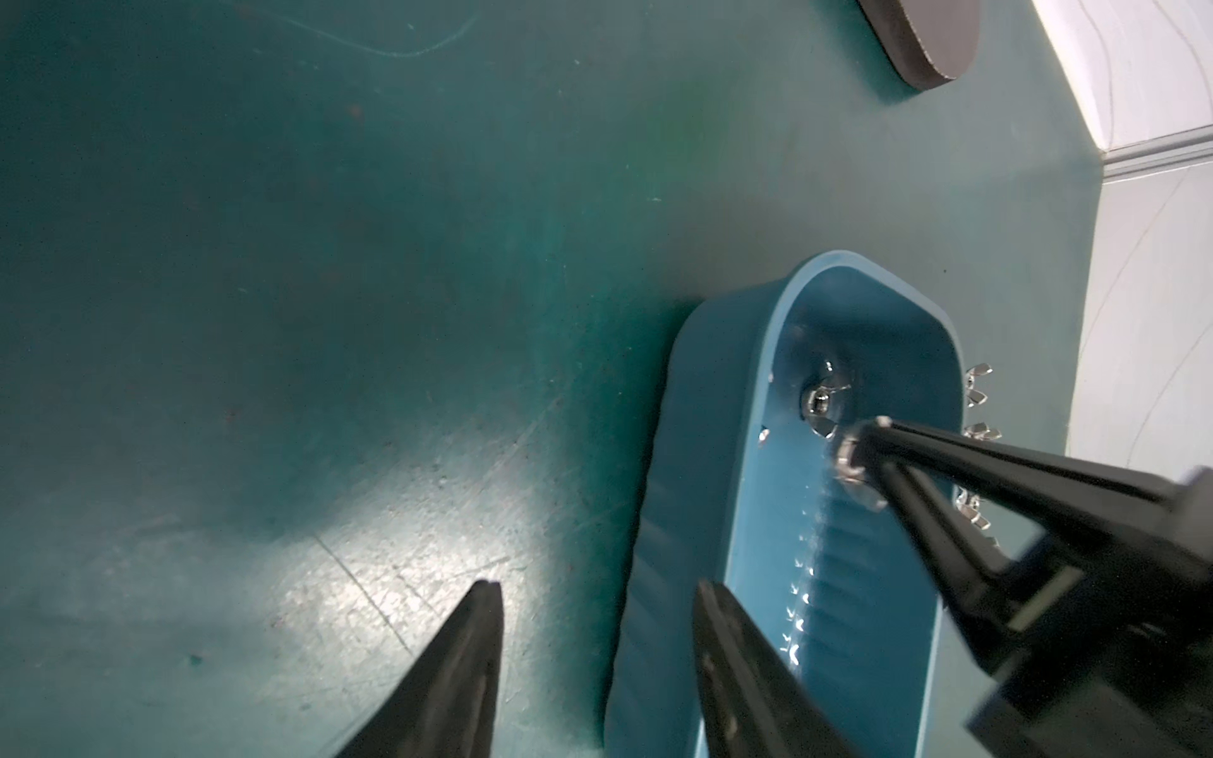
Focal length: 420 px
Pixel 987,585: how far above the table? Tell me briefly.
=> Relative to the table, the height of pixel 987,585 is 4.1 inches.
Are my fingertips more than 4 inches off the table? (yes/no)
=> No
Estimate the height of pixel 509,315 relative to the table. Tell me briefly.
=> Relative to the table, the height of pixel 509,315 is 0.0 inches.
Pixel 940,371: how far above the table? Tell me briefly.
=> Measured up from the table, pixel 940,371 is at 2.2 inches.
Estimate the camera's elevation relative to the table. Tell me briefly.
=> The lens's height over the table is 6.1 inches.
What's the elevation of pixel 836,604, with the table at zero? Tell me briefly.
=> Pixel 836,604 is 0.7 inches above the table.
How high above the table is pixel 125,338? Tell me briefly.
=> Relative to the table, the height of pixel 125,338 is 0.0 inches.
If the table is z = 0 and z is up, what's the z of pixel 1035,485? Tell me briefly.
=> Measured up from the table, pixel 1035,485 is at 4.3 inches.
